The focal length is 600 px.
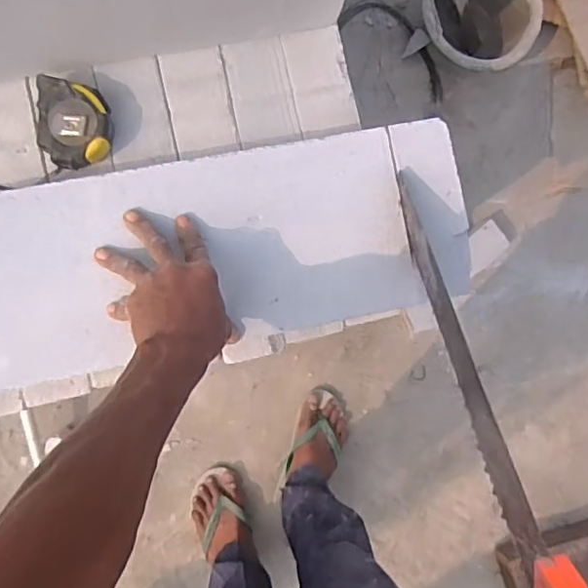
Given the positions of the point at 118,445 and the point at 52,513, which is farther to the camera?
the point at 118,445

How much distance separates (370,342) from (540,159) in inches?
22.91

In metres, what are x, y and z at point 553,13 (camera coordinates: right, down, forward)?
(0.622, -0.673, 1.391)

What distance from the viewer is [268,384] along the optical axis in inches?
51.85

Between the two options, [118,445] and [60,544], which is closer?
[60,544]

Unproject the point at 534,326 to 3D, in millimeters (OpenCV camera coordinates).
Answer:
(539, 71, 1332)

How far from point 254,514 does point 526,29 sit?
1197 millimetres

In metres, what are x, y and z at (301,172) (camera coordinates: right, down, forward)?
(0.009, -0.133, 0.645)

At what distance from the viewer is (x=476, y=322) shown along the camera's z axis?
1.366 meters

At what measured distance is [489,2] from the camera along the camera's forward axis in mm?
1331

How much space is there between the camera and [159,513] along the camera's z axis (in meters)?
1.293

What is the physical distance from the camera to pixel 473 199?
4.399 feet

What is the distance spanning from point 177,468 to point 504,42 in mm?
1210

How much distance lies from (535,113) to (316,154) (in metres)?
0.906

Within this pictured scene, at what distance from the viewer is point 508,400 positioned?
4.474 ft

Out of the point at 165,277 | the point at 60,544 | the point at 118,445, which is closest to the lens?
the point at 60,544

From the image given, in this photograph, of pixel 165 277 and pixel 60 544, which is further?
pixel 165 277

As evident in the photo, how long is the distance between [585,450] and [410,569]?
1.608ft

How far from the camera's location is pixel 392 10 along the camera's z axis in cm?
136.6

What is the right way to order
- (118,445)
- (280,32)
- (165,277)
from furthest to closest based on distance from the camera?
1. (280,32)
2. (165,277)
3. (118,445)

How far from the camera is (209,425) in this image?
129.8cm

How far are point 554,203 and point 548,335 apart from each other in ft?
1.020

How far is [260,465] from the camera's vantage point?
1331 mm
